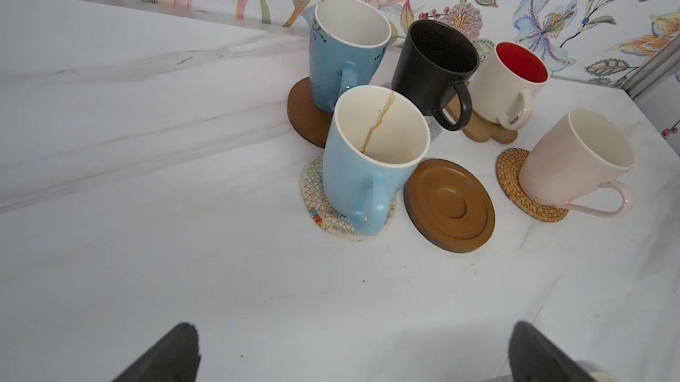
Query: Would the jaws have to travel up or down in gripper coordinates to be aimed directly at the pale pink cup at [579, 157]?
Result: It's down in the gripper's frame.
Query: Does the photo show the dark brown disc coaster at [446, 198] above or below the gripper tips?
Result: The dark brown disc coaster at [446, 198] appears above the gripper tips in the photo.
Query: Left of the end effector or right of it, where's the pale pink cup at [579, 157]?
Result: Hmm, right.
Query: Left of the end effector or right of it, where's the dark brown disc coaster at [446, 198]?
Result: Hmm, right.
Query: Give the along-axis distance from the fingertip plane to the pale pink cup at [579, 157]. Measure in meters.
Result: About 0.237 m, forward only.
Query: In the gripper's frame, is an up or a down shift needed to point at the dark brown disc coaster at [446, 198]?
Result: You'd move down.
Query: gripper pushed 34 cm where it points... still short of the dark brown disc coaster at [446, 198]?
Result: nope
